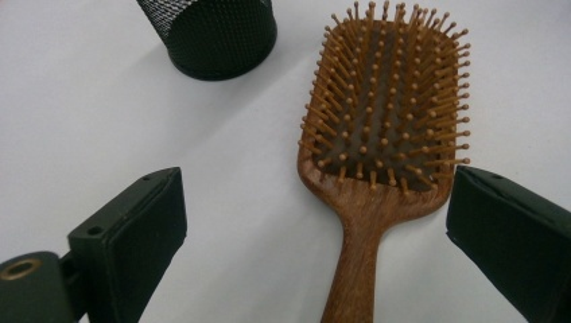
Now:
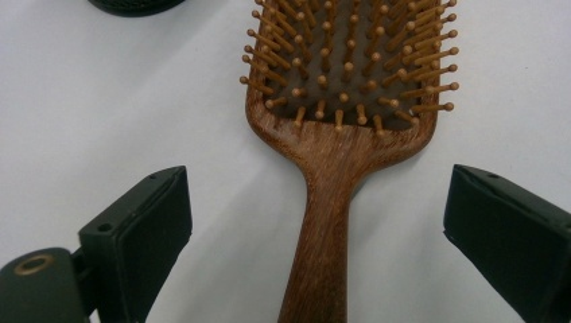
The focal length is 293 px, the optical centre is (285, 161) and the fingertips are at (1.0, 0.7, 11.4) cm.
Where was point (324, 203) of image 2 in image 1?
[357, 246]
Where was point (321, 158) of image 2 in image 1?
[356, 208]
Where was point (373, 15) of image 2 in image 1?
[403, 101]
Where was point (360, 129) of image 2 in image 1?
[389, 188]
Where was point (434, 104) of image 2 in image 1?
[450, 173]
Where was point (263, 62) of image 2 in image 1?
[313, 128]
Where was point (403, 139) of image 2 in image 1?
[424, 198]
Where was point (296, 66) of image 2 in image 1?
[343, 137]
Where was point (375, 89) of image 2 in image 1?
[403, 159]
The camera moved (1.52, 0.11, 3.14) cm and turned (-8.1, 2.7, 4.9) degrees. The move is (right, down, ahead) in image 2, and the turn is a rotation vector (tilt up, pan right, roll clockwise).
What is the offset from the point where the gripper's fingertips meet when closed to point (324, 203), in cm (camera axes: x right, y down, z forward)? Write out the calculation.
In image 1: (357, 246)
Lens distortion: small
Without the rotation = (357, 246) rotated by (8.1, -2.7, -4.9) degrees = (346, 196)
Parallax in x = 346 - 324 = 22 px
Pixels from centre = 346 - 285 = 61 px
Depth = (focal length * move right - pixels from centre * move ahead) / parallax = (293 * 1.52 - 61 * 3.14) / 22 = (445.36 - 191.54) / 22 = 253.82 / 22 = 11.5 cm
Right of the camera = (x - centre x) * depth / focal length = (324 - 285) * 11.5 / 293 = 1.5 cm
Down from the camera = (y - centre y) * depth / focal length = (203 - 161) * 11.5 / 293 = 1.6 cm
Offset = (right, down, depth) - fingertips = (1.5, 1.6, 11.5) - (1.0, 0.7, 11.4) = (0.5, 0.9, 0.1) cm
Between the fingers? yes
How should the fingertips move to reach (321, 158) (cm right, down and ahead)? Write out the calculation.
In image 1: (356, 208)
Lens distortion: small
Without the rotation = (356, 208) rotated by (8.1, -2.7, -4.9) degrees = (343, 160)
Parallax in x = 343 - 321 = 22 px
Pixels from centre = 343 - 285 = 58 px
Depth = (focal length * move right - pixels from centre * move ahead) / parallax = (293 * 1.52 - 58 * 3.14) / 22 = (445.36 - 182.12) / 22 = 263.24 / 22 = 12.0 cm
Right of the camera = (x - centre x) * depth / focal length = (321 - 285) * 12.0 / 293 = 1.5 cm
Down from the camera = (y - centre y) * depth / focal length = (158 - 161) * 12.0 / 293 = -0.1 cm
Offset = (right, down, depth) - fingertips = (1.5, -0.1, 12.0) - (1.0, 0.7, 11.4) = (0.5, -0.8, 0.6) cm
Between the fingers? maybe
